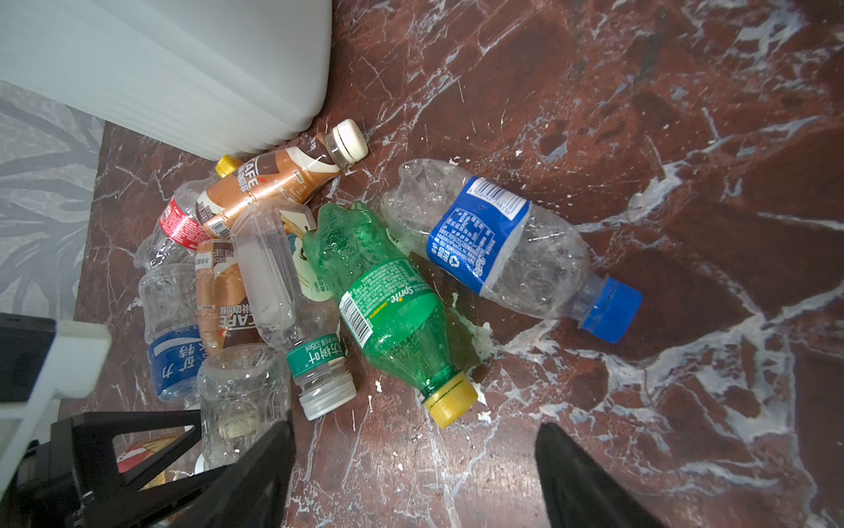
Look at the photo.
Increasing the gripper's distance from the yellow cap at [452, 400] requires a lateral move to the left.
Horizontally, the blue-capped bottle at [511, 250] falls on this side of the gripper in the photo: right
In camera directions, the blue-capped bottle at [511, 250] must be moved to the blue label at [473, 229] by 0.024 meters left, 0.011 meters up and 0.006 meters back.
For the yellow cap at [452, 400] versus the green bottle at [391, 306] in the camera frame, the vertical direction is down.
